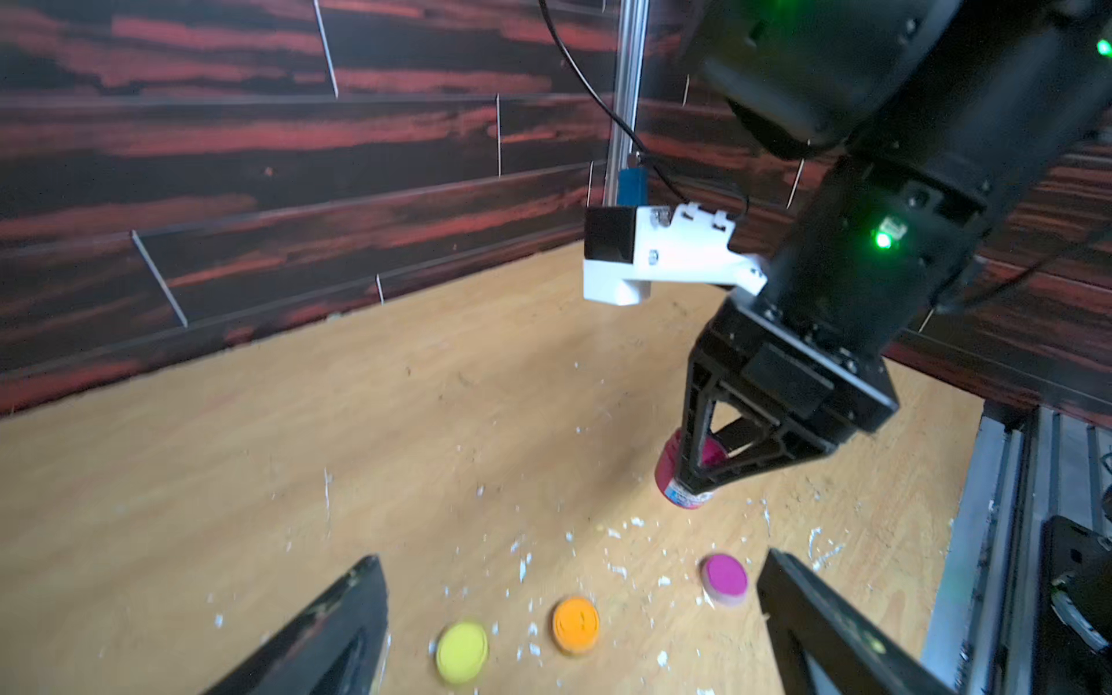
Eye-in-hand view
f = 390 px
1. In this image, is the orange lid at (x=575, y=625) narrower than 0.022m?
No.
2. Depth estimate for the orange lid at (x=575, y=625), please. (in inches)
Roughly 11in.
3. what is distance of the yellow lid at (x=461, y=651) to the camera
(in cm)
Roughly 25cm.
